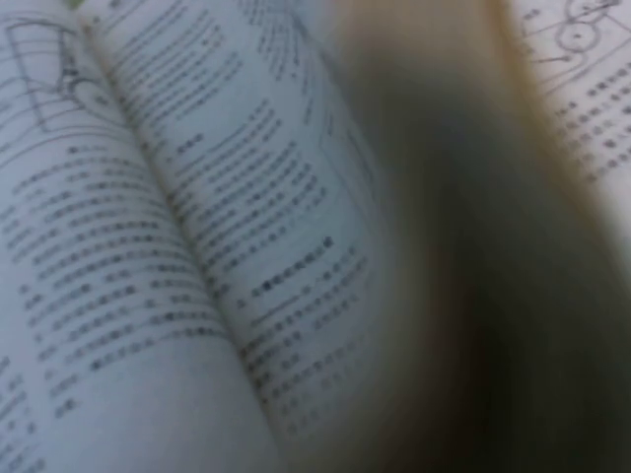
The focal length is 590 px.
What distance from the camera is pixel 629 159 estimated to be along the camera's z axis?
172mm
